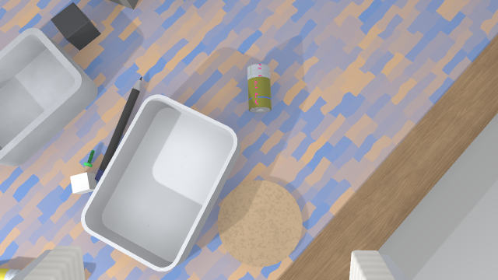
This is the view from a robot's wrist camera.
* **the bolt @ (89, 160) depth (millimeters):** 431
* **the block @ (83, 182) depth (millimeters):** 413
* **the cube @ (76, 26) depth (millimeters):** 433
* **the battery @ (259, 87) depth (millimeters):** 413
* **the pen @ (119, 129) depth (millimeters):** 432
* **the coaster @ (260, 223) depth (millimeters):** 408
